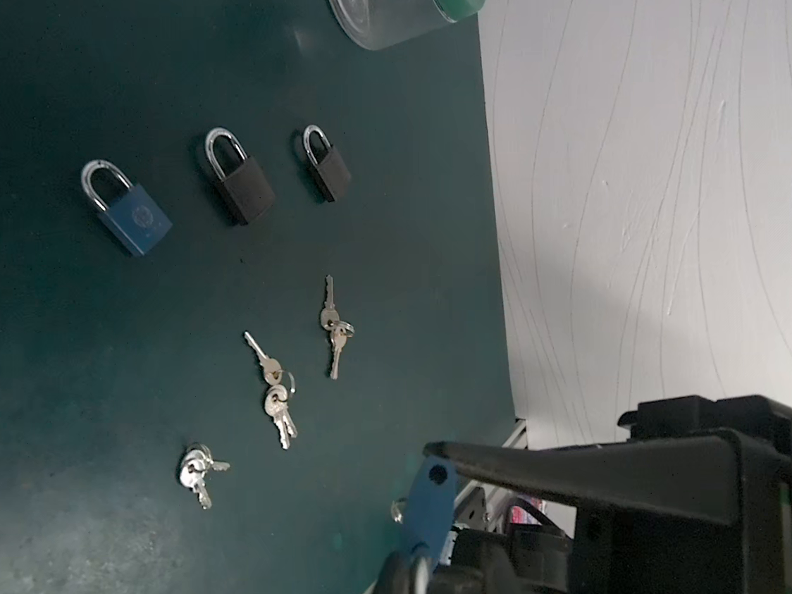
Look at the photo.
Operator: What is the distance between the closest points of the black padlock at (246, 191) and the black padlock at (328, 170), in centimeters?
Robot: 5.3
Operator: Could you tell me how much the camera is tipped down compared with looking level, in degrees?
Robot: 32
